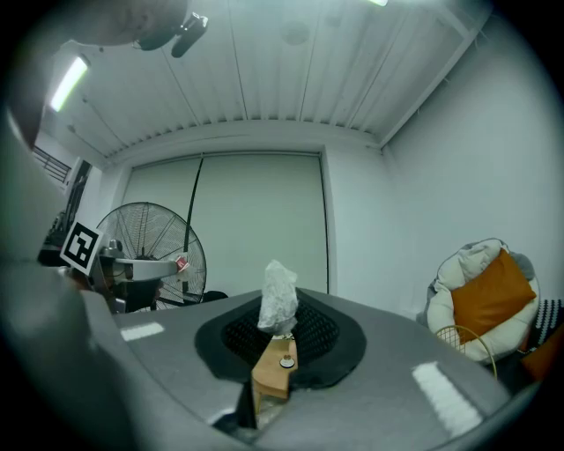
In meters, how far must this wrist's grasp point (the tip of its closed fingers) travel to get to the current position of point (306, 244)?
1.446

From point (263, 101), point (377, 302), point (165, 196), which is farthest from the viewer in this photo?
point (165, 196)

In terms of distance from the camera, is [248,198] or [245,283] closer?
[245,283]

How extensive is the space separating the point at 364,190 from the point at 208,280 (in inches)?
85.80

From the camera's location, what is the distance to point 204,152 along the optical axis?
1.731 meters

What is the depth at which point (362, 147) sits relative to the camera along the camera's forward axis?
1.686 meters

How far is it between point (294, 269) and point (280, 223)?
1.807 feet

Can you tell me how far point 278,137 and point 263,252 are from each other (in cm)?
145.5

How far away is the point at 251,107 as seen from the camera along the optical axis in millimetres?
1388

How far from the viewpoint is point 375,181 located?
154.1 cm

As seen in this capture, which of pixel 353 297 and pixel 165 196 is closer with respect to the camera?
pixel 353 297

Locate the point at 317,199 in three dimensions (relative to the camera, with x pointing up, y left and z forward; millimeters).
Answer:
(290, -449, 1656)

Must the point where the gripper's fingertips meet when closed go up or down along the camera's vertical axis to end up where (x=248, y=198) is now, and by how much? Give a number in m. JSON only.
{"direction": "up", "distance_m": 0.347}

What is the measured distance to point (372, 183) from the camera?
60.18 inches

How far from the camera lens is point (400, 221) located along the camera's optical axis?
1.418m

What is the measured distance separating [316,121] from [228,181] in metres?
1.492

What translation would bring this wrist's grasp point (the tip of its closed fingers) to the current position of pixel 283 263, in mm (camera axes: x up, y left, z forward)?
(-414, -15, 1340)

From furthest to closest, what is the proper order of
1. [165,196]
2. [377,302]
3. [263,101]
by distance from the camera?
1. [165,196]
2. [263,101]
3. [377,302]

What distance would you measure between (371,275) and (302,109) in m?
2.186

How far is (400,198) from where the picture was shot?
1.432 metres

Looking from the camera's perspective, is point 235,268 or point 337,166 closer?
point 235,268

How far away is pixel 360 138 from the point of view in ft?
5.265

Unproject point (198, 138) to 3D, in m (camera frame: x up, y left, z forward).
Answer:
(1.200, 1.204, 1.536)

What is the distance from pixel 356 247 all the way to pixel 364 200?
1.929ft

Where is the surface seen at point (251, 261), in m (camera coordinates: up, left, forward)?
(-0.439, 0.348, 1.437)

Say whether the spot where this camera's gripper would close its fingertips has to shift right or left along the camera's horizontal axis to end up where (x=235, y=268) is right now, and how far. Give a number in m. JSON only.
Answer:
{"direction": "left", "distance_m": 0.522}

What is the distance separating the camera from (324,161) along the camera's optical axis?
1.658m
